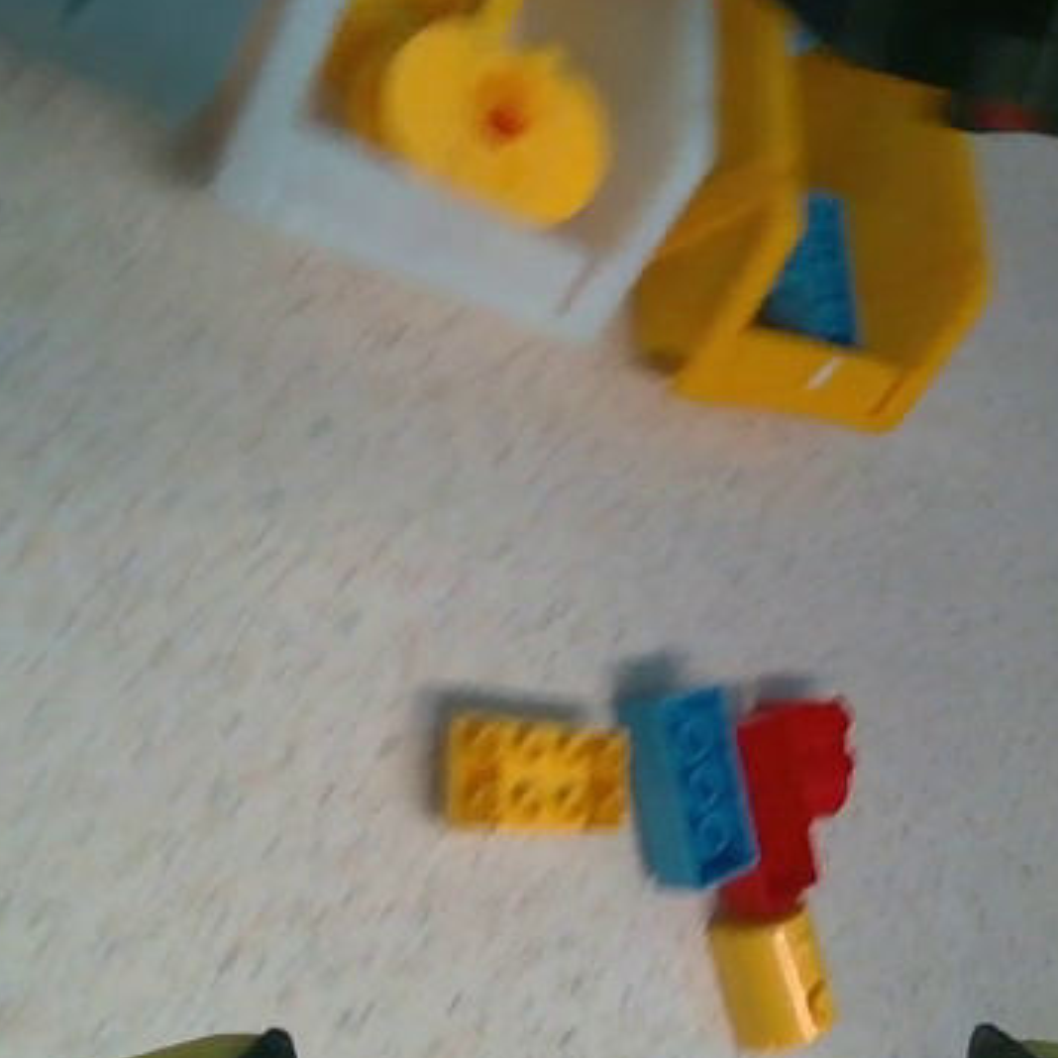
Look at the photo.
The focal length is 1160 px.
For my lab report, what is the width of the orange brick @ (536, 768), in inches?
1.3 inches.
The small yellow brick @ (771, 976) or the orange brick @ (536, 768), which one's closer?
The orange brick.
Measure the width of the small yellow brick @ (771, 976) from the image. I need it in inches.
1.4 inches.
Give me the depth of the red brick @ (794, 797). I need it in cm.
40.9 centimetres.
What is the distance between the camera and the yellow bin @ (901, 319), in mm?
441 millimetres.
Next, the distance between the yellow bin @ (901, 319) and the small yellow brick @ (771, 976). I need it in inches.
9.8 inches.
